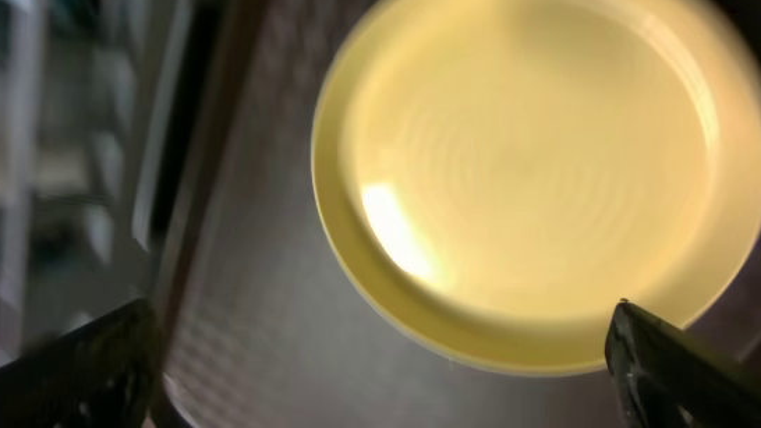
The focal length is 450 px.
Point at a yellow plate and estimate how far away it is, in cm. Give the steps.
Location: (544, 156)
Endpoints: (336, 251), (749, 54)
Span in pixels = sqrt((749 - 336)^2 + (251 - 54)^2) = 458 px
True span ≈ 19.2 cm
Depth = focal length * true span / span in pixels = 450 * 19.2 / 458 = 18.9 cm
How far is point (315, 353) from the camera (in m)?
0.28
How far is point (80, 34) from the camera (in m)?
0.18
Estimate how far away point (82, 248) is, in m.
0.23
